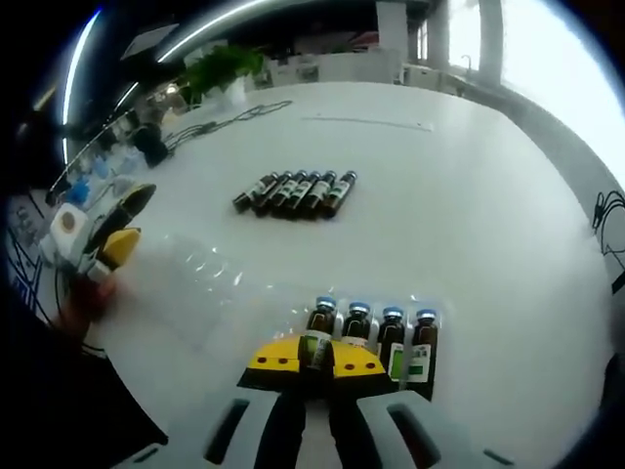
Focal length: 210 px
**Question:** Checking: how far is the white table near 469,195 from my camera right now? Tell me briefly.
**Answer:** About 0.212 m.

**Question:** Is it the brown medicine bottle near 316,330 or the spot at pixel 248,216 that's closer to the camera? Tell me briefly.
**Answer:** The closer one is the brown medicine bottle near 316,330.

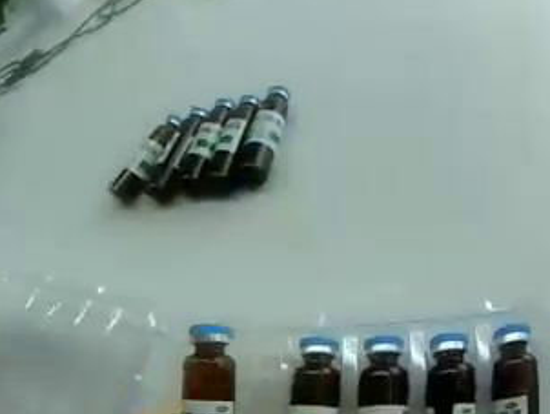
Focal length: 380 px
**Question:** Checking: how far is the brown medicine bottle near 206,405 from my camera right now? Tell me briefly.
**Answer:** About 0.102 m.

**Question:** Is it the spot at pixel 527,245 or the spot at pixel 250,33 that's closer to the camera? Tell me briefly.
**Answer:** The closer one is the spot at pixel 527,245.

